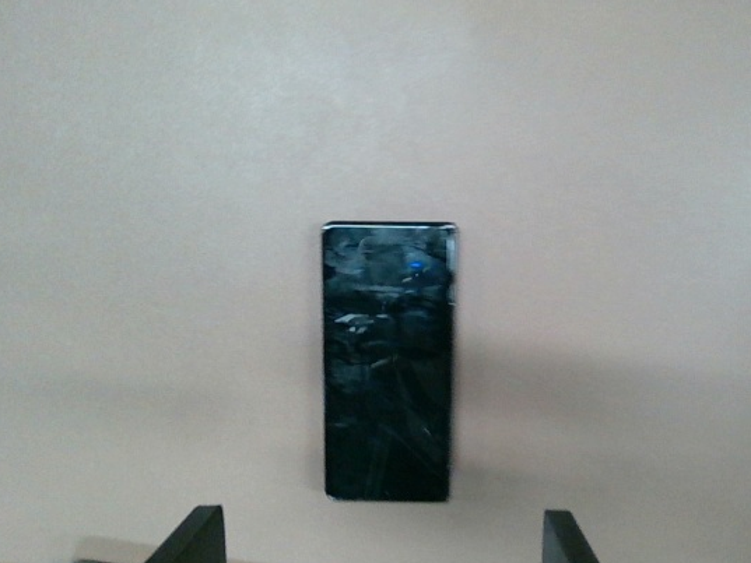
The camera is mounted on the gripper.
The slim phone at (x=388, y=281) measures 0.07 m across.
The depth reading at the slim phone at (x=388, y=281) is 0.28 m.
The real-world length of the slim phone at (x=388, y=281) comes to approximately 0.15 m.
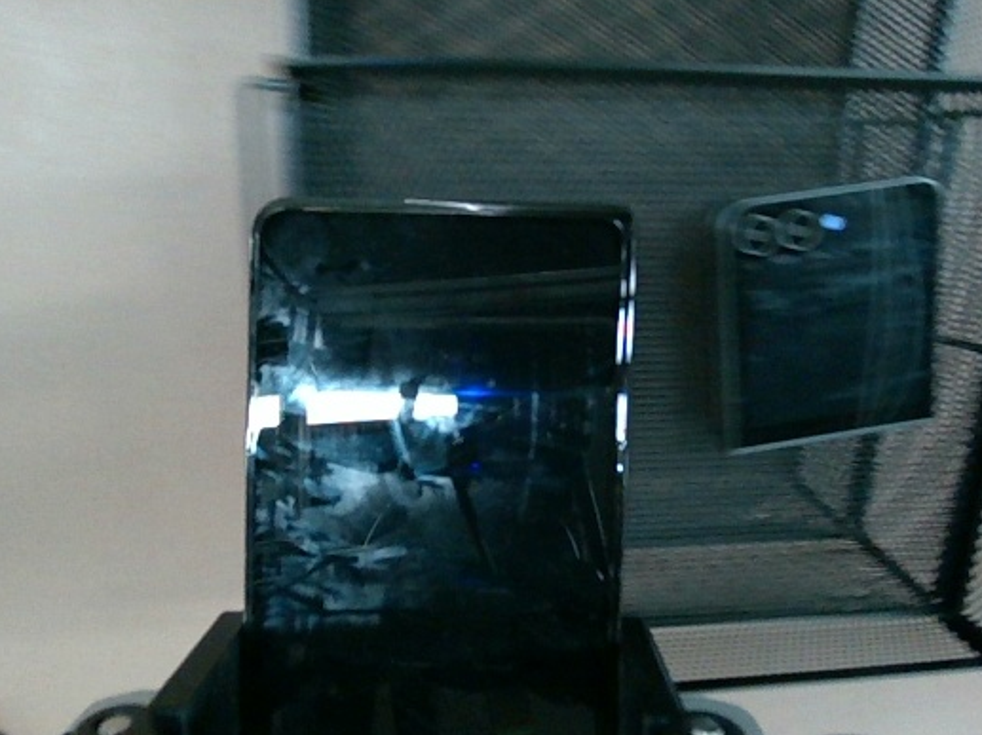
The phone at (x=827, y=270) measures 0.07 m across.
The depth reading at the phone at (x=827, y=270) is 0.23 m.
